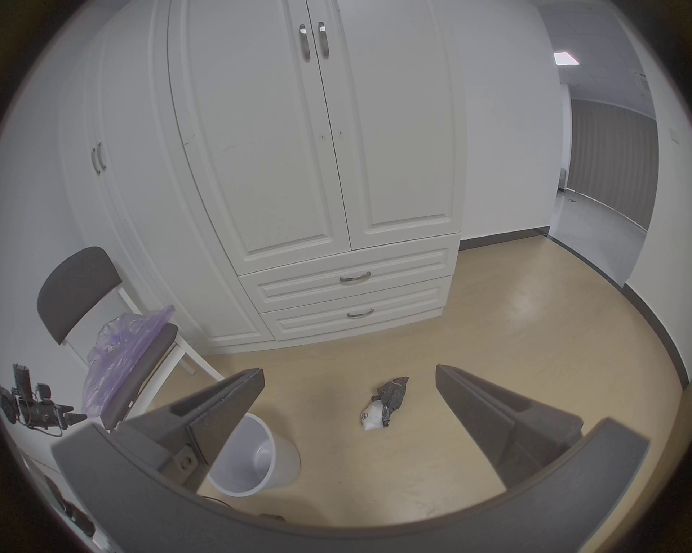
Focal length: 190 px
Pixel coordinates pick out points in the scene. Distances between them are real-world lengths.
Distance, point [192, 305] to point [290, 353]?
Answer:
0.489 m
which one is more distant point [474, 278] or point [220, 299]
Answer:
point [474, 278]
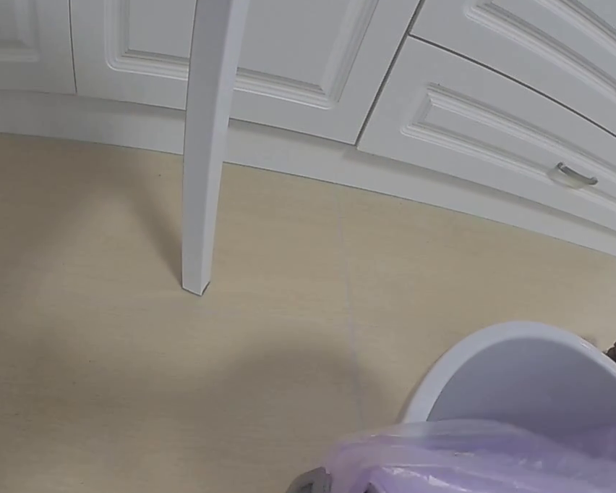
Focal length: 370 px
Distance, point [324, 127] to point [83, 387]?
Answer:
0.439 m
which one is more distant point [324, 127] or point [83, 387]
Answer:
point [324, 127]
